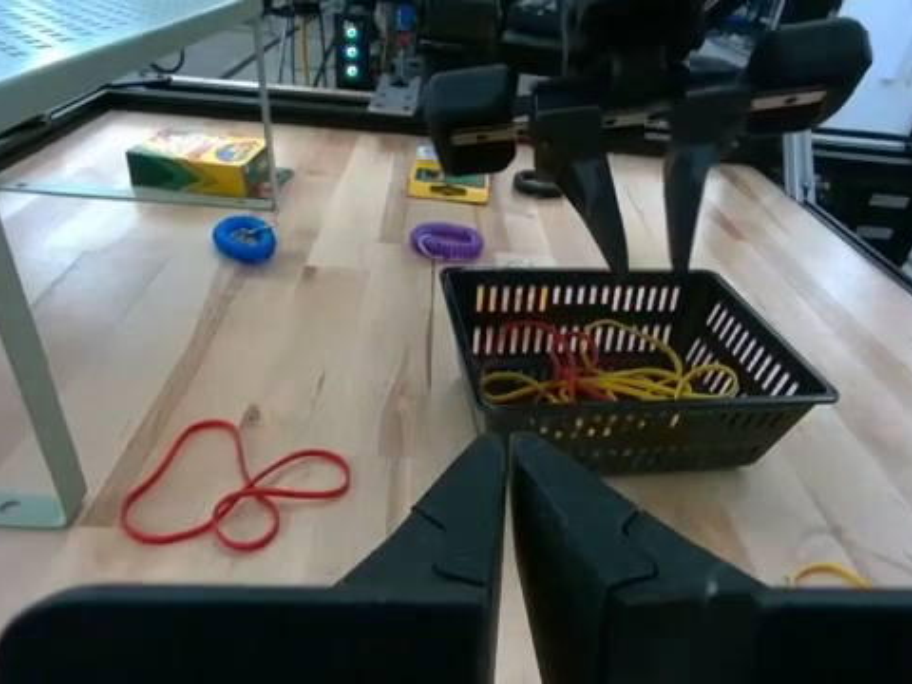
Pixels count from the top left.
Would 500 millimeters of travel straight ahead put the fingertips further forward than the purple coil? Write 1 for yes and 0 for no. Answer: 1
To place the black slotted basket at x=629, y=436 at the purple coil, which direction across the image would it travel, left or right? Answer: left
The purple coil is where the black slotted basket at x=629, y=436 needs to go. Does it have to move closer to the camera or farther from the camera? Answer: farther
